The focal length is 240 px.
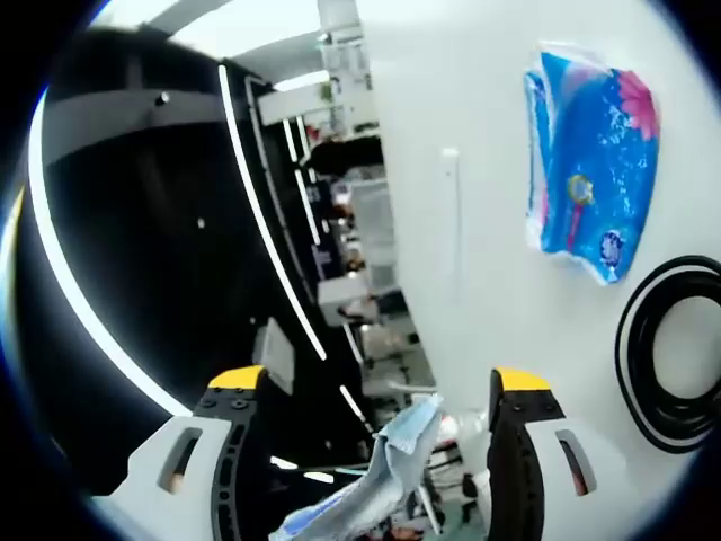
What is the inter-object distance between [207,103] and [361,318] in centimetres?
441.9

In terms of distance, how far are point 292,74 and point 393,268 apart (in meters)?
5.02

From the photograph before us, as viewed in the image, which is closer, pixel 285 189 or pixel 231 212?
pixel 231 212

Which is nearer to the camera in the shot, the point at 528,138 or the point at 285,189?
the point at 528,138

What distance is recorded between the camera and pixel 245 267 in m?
3.17

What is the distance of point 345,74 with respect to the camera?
7.228 feet

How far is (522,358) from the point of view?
226 mm

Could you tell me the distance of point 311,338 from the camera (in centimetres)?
435.5

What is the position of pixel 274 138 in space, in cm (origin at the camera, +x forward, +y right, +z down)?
(478.9, -238.2, -299.8)

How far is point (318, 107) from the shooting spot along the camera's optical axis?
4397 millimetres

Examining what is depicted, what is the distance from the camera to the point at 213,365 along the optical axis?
6.929 feet

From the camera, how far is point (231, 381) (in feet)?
0.27

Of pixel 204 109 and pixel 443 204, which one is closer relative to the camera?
pixel 443 204

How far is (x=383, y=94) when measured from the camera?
0.58 m

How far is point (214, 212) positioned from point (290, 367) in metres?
2.60

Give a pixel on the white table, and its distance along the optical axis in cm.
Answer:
(473, 282), 34.4 cm

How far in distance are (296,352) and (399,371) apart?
2024 mm

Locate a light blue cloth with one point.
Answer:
(377,479)

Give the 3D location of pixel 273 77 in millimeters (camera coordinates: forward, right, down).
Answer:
(3893, -2329, -4304)
